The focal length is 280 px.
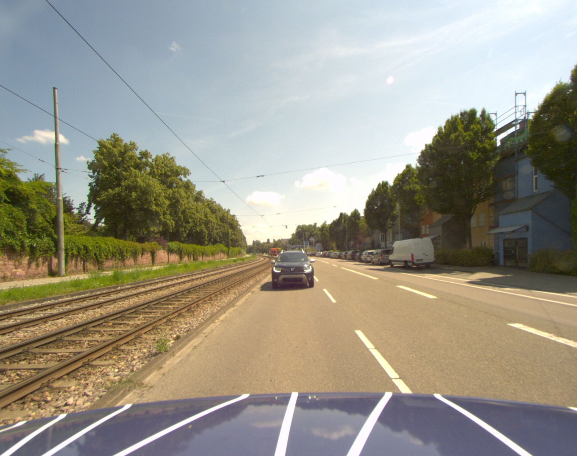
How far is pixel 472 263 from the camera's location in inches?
840

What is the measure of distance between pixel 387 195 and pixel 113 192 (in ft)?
123

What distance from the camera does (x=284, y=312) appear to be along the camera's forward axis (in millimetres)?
7515

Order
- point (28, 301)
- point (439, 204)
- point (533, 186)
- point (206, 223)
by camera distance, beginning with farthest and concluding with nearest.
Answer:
1. point (206, 223)
2. point (439, 204)
3. point (533, 186)
4. point (28, 301)

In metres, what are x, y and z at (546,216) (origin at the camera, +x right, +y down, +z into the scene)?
(16.70, -0.72, 17.67)

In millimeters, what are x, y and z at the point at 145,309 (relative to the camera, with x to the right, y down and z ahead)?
(-4386, 2521, 8419)

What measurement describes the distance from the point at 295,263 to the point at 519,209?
1697cm

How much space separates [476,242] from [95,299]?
30947 mm

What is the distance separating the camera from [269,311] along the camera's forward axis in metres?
7.70

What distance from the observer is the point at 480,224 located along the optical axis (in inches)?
1049

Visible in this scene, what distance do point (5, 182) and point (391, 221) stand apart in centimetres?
4320

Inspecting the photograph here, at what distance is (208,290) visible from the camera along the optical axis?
1295cm

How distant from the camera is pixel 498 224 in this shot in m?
24.1

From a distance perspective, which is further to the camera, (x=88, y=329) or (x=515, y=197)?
(x=515, y=197)

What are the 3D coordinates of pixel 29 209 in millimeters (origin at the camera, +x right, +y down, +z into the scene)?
(-14210, -954, 15792)

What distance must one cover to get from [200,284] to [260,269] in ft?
41.2

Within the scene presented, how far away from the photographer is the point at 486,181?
21.9 metres

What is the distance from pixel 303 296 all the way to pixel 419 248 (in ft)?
53.2

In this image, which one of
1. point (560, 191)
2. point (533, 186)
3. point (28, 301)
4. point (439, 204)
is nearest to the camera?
point (28, 301)

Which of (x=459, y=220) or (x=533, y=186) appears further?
(x=459, y=220)

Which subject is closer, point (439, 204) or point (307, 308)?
point (307, 308)

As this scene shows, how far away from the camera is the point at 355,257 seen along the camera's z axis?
46.0m

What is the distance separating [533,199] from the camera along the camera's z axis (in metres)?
19.0
